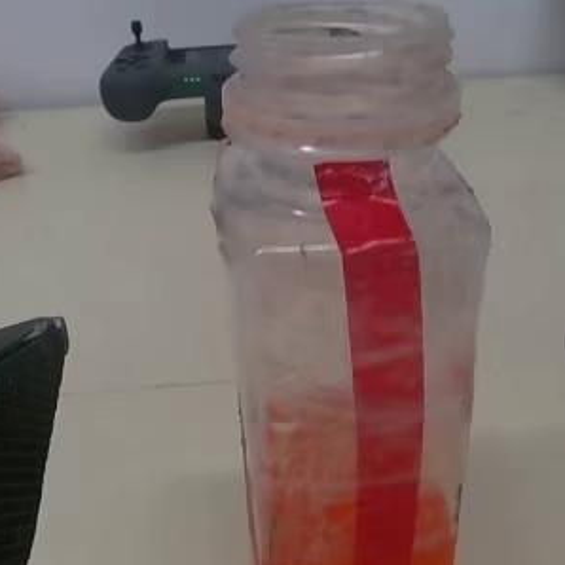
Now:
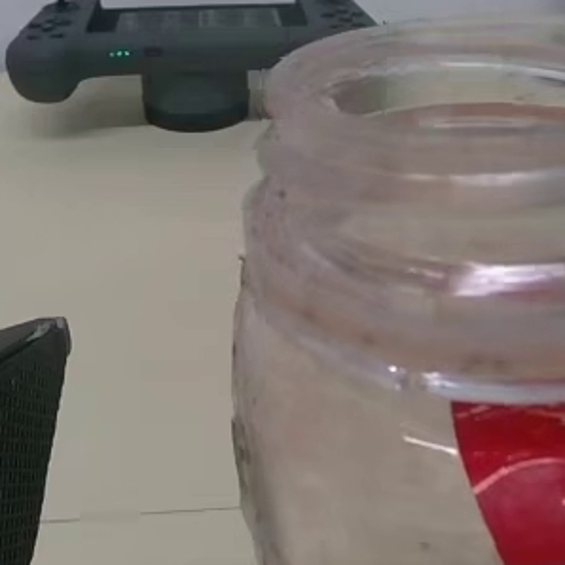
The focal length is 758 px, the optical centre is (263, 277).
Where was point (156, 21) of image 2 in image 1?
[216, 56]
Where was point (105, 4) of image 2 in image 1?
[171, 46]
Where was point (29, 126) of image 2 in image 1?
[117, 144]
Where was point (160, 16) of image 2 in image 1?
[218, 52]
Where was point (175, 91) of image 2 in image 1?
hidden
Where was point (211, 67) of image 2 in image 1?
hidden
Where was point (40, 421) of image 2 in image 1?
on the gripper
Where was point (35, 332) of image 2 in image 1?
on the gripper
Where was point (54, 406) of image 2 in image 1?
on the gripper
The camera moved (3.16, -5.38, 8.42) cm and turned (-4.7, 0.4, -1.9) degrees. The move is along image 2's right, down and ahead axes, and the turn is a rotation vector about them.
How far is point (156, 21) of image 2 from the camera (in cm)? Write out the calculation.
Same point in image 1: (216, 56)
Lens distortion: small
Corrected for the turn = (216, 56) rotated by (4.7, -0.4, 1.9) degrees = (218, -15)
Disparity in x = 218 - 156 = 62 px
Pixels from centre = 218 - 263 = -45 px
Depth = (focal length · move right - pixels from centre · move ahead) / disparity = (758 · 3.16 - (-45) · 8.42) / 62 = (2395.28 - (-378.9)) / 62 = 2774.18 / 62 = 44.7 cm
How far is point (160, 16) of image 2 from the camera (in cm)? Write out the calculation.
Same point in image 1: (218, 52)
Lens distortion: small
Corrected for the turn = (218, 52) rotated by (4.7, -0.4, 1.9) degrees = (220, -19)
Disparity in x = 220 - 160 = 60 px
Pixels from centre = 220 - 263 = -43 px
Depth = (focal length · move right - pixels from centre · move ahead) / disparity = (758 · 3.16 - (-43) · 8.42) / 60 = (2395.28 - (-362.06)) / 60 = 2757.34 / 60 = 46.0 cm
